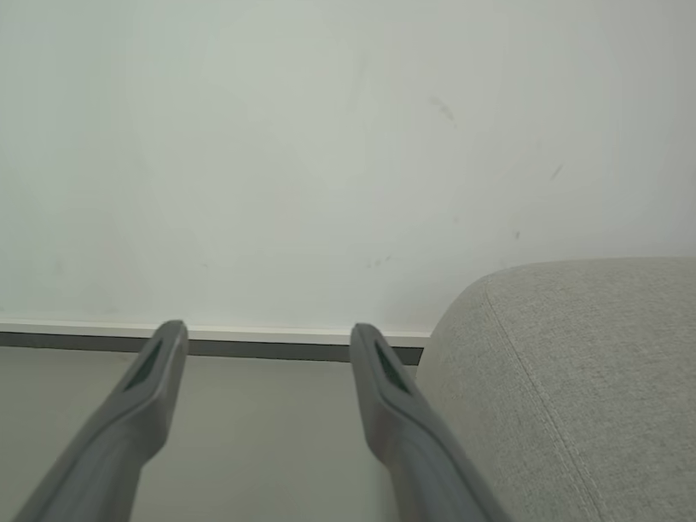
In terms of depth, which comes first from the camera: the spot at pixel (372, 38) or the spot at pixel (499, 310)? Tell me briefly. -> The closer one is the spot at pixel (499, 310).
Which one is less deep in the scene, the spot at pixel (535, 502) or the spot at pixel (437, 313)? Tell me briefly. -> The nearer one is the spot at pixel (535, 502).
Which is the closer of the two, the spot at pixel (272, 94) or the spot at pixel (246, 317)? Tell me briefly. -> The spot at pixel (272, 94) is closer.
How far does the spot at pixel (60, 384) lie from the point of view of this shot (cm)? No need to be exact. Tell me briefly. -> Depth: 68 cm.
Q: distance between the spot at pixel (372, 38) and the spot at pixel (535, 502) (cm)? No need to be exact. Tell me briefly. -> Around 50 cm, point to point.
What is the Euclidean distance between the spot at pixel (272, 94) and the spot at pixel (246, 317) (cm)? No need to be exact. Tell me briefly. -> Just about 37 cm.
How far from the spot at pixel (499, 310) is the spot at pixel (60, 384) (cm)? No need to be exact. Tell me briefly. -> Around 74 cm.
